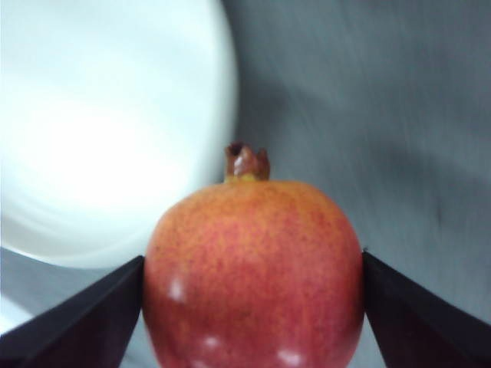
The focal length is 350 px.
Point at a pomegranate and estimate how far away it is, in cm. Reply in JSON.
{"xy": [253, 279], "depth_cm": 8.9}
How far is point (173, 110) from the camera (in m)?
0.198
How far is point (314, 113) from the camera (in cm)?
18.9
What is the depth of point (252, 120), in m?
0.196
